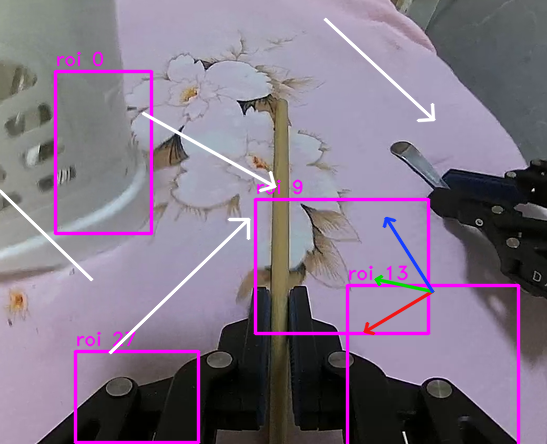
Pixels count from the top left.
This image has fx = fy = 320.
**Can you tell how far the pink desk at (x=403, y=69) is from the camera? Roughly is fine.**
27 cm

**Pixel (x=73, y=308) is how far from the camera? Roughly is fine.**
12 cm

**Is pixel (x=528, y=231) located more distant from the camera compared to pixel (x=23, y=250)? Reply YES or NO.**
YES

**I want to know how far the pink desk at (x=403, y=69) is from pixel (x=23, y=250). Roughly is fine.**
32 cm

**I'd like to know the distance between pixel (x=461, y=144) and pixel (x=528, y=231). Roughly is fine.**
12 cm

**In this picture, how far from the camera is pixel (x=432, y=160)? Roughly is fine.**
20 cm

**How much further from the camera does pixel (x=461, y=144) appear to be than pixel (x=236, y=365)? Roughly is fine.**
14 cm

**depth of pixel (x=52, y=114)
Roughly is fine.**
8 cm

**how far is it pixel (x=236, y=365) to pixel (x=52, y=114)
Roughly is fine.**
9 cm

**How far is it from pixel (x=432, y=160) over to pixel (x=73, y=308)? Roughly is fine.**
23 cm

